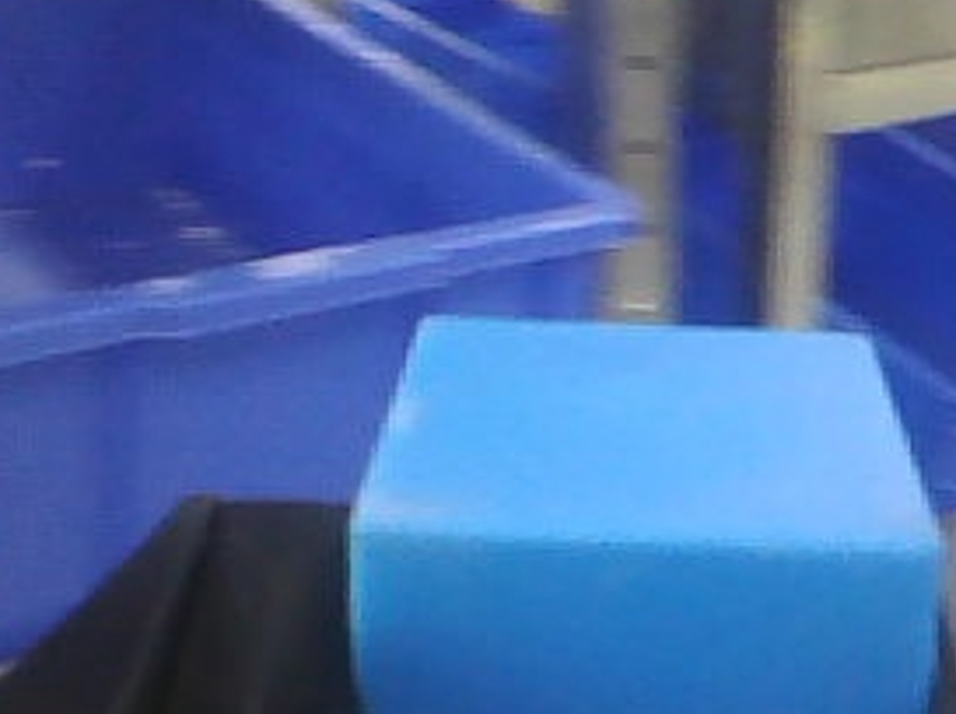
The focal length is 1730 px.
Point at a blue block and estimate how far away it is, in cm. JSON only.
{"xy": [653, 558], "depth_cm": 9.5}
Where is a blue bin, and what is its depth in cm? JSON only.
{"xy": [71, 236], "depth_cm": 107.0}
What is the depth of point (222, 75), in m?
1.073
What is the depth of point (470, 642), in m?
0.097
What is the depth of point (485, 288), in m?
0.767
